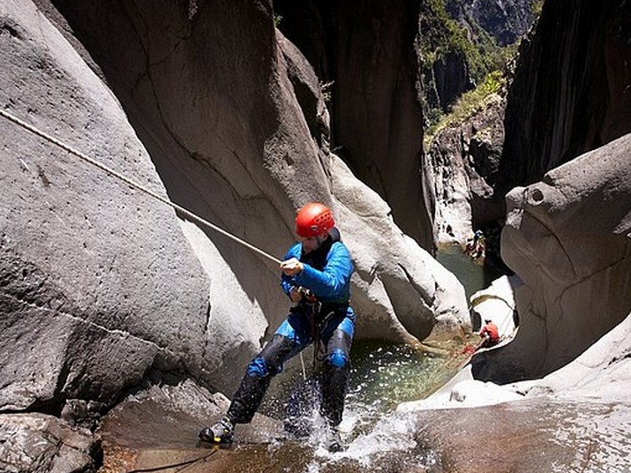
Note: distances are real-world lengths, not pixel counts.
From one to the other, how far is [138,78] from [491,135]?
27848 mm

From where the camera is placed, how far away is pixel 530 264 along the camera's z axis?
7.40 m

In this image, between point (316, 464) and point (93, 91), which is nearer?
point (316, 464)

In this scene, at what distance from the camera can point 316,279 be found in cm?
364

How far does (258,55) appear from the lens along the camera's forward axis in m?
6.71

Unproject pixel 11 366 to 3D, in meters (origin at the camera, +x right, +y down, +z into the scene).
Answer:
(-1.62, 0.70, 2.93)

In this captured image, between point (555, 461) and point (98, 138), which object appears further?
point (98, 138)

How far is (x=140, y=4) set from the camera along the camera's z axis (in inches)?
230

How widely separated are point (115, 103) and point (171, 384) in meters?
2.87

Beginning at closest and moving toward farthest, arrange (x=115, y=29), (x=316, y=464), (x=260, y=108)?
(x=316, y=464) < (x=115, y=29) < (x=260, y=108)

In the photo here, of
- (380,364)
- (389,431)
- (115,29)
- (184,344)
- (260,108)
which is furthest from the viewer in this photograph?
(380,364)

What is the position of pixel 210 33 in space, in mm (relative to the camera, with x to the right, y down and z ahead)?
(-1258, -2474, 6364)

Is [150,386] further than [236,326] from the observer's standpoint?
No

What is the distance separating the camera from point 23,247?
3.19 metres

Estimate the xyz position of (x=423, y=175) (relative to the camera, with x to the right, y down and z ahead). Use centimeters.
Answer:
(389, -220, 1801)

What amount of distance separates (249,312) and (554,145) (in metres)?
15.2

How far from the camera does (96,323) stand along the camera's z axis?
11.6 feet

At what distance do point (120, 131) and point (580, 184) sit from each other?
5205 millimetres

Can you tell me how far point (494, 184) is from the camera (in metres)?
28.6

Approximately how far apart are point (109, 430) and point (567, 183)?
18.5 ft

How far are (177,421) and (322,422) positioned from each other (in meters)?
1.04

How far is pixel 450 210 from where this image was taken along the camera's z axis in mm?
32604

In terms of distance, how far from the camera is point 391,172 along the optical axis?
16.0 metres
